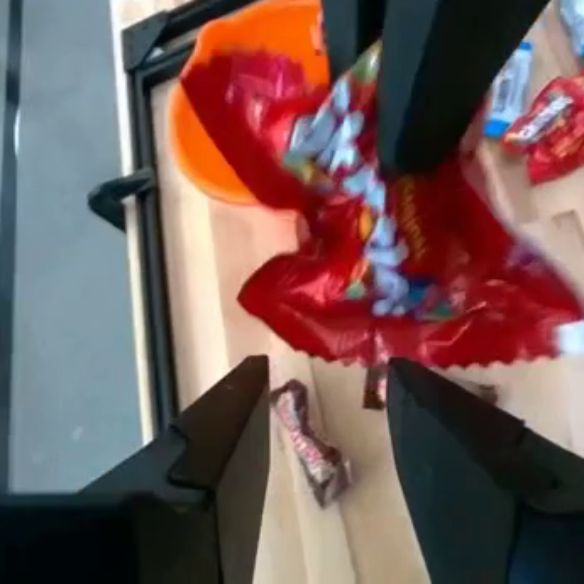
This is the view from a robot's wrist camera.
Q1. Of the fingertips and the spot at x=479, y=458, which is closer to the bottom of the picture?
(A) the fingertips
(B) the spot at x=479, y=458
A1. B

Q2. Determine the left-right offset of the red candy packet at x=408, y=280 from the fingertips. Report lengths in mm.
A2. 13 mm to the right

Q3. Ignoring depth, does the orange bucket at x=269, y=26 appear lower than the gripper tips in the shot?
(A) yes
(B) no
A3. B

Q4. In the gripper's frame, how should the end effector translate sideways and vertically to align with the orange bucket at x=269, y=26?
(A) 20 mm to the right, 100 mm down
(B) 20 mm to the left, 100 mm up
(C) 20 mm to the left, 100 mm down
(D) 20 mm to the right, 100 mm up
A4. B

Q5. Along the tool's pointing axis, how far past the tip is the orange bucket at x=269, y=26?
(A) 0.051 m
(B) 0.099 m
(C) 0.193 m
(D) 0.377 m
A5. D

